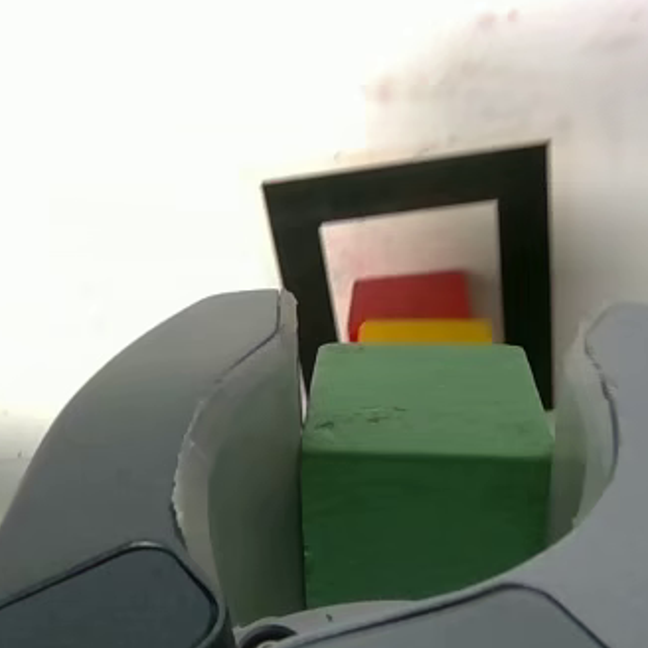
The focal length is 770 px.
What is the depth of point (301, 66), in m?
0.250
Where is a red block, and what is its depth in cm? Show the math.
Location: (435, 295)
Opposite edges: (350, 311), (467, 292)
Apparent span = √((467 − 350)² + (311 − 292)²) = 119 px
Real span ≈ 4.2 cm
Distance = focal length × real span ÷ apparent span = 770 × 4.2 ÷ 119 = 27.2 cm
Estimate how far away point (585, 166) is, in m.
0.256
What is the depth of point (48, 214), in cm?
28.6
